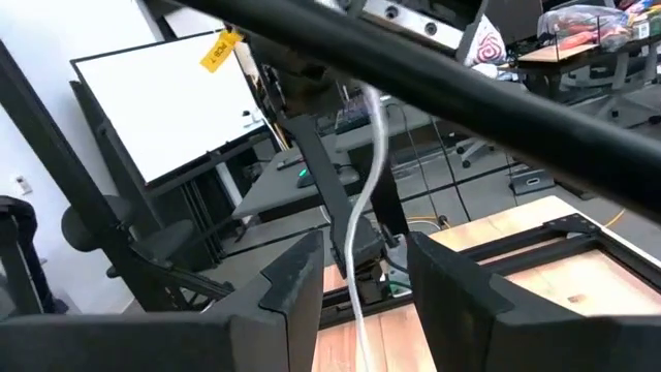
From the viewpoint of this photo, the spot at 16,37 is 2.30 m away.
The camera sees the spot at 601,43 at a depth of 1.70 m.
The camera sees the spot at 97,124 at a depth of 2.47 m.
In camera coordinates, the spot at 20,125 has a depth of 0.47 m.
Along the camera's viewing axis, the spot at 154,215 is 2.40 m out.
The camera is separated from the spot at 143,187 by 2.38 m.
Judging by eye, the spot at 587,229 is 0.54 m from the camera.
The actual distance between the spot at 97,124 and the spot at 154,215 is close to 0.83 m.
